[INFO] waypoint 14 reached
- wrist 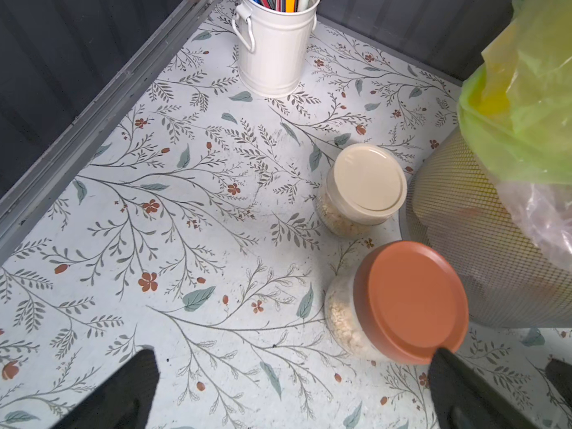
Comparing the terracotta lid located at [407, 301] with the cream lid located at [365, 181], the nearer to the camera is the terracotta lid.
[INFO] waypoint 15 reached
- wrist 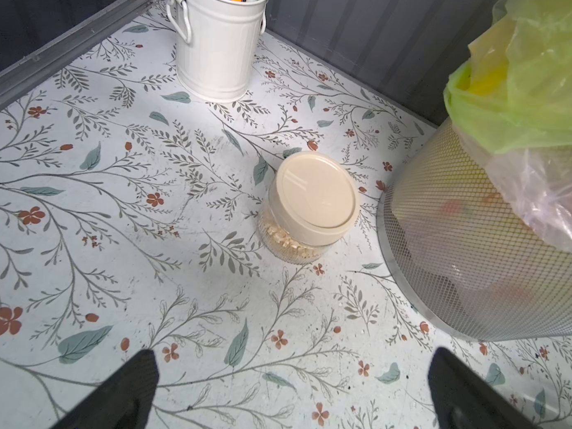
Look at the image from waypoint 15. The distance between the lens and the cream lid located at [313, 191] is 23.5 cm.
